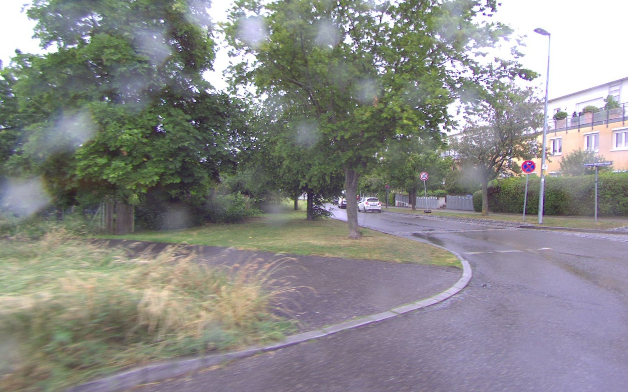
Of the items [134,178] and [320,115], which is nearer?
[320,115]

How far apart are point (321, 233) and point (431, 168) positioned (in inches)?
712

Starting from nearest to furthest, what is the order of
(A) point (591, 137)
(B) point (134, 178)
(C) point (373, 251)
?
(C) point (373, 251) → (B) point (134, 178) → (A) point (591, 137)

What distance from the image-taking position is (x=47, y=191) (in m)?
13.1

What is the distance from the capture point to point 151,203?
14.7 metres

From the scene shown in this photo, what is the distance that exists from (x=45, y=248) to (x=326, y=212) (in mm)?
14241

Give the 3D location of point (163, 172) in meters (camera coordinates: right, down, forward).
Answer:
(-5.46, -0.81, 12.60)

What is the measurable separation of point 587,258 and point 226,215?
49.5 feet

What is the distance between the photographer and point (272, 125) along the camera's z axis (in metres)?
16.7

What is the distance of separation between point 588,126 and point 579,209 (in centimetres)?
951

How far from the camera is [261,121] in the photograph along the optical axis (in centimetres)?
1714

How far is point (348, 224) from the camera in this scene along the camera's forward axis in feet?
38.2

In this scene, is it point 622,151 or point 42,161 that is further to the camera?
point 622,151

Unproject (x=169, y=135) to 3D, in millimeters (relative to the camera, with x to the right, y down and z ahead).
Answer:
(-5203, -2096, 12468)

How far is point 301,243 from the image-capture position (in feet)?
30.7

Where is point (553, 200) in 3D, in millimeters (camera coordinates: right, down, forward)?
(14093, 264, 20555)

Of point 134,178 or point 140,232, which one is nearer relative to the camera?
point 134,178

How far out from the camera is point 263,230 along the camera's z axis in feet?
45.3

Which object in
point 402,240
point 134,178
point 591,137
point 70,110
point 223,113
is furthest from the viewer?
point 591,137

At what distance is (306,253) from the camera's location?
8.29 m

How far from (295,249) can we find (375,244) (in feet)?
7.42

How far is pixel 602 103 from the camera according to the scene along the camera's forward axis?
84.4 ft

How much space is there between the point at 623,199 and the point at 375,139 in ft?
55.6
